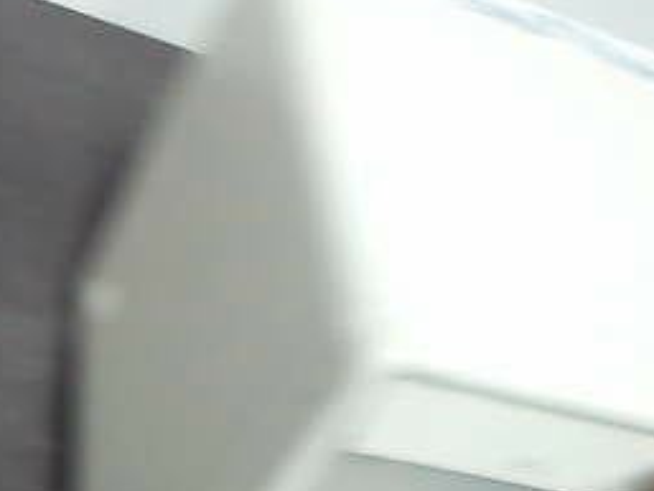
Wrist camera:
What depth would a depth sensor at the camera report for the surface at (474, 230) in millimetres? Answer: I'd say 273 mm.
Judge whether the surface at (540, 207) lies more than 200 mm away from the camera. Reply YES or NO. Answer: YES
What's the depth to the surface at (634, 169) in millimetres? Answer: Looks like 346 mm.
Tell me the distance from the viewpoint to the surface at (304, 80). I need it in millimetres. Answer: About 304 mm from the camera.
I'd like to know the distance between the surface at (634, 169) and the surface at (627, 214). I need it in millimetres. Answer: Roughly 32 mm.
How far is the surface at (304, 80) from the surface at (474, 230) in millimetres? Answer: It comes to 65 mm.
